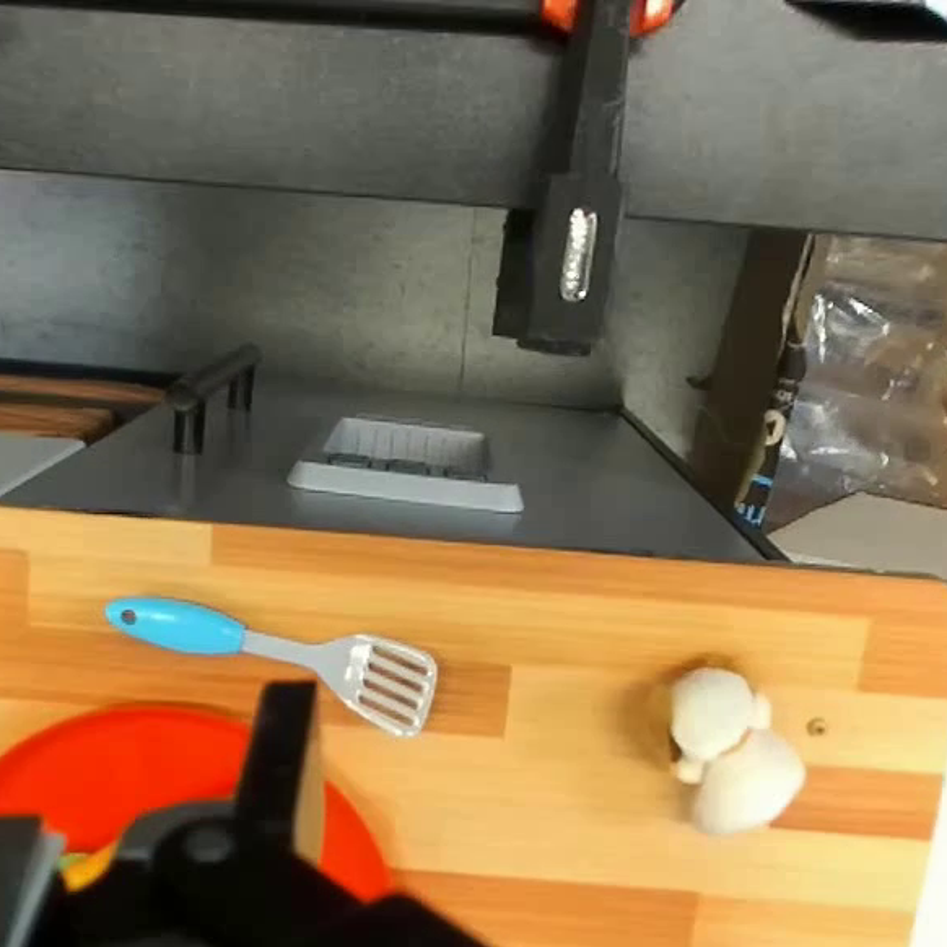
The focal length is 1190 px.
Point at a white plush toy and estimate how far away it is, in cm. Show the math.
Position in the image: (741, 762)
Opposite edges: (702, 669), (761, 826)
Size in the image = √((761 − 702)² + (826 − 669)²) = 168 px
Real size ≈ 6.6 cm
Depth = focal length × real size / size in the image = 1190 × 6.6 / 168 = 46.8 cm
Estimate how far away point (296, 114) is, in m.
0.286
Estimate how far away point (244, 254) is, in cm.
97.7
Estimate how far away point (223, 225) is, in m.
0.970
